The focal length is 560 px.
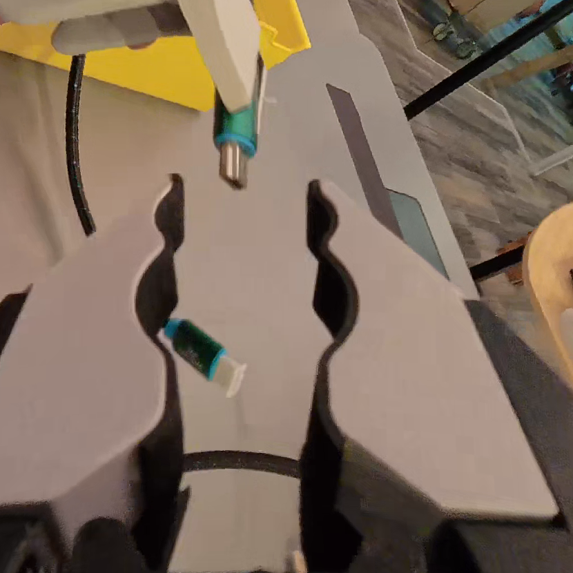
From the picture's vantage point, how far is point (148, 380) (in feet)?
0.257

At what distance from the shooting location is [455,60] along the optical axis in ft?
12.633

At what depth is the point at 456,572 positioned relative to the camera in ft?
0.218

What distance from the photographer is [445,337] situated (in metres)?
0.089

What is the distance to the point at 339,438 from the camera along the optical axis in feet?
0.241
